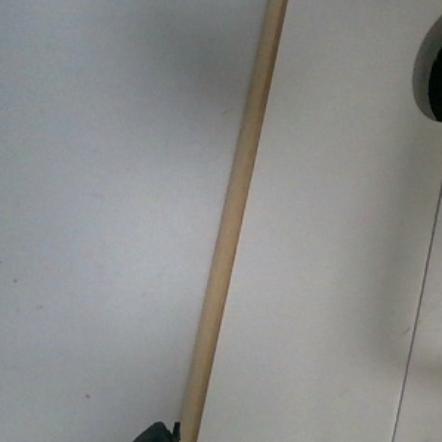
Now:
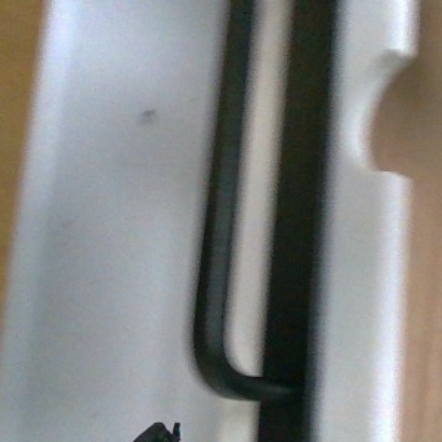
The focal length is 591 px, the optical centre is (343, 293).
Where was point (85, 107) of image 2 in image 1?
out of view
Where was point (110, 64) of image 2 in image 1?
out of view
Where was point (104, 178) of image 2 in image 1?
out of view
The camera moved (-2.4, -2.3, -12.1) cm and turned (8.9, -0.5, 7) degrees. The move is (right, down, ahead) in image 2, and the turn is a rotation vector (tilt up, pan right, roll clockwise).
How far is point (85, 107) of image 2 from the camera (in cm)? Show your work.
Same point in image 1: out of view, so can't triangulate
Depth ≈ 32.0 cm
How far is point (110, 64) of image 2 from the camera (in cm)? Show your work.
Same point in image 1: out of view, so can't triangulate
Depth ≈ 33.3 cm
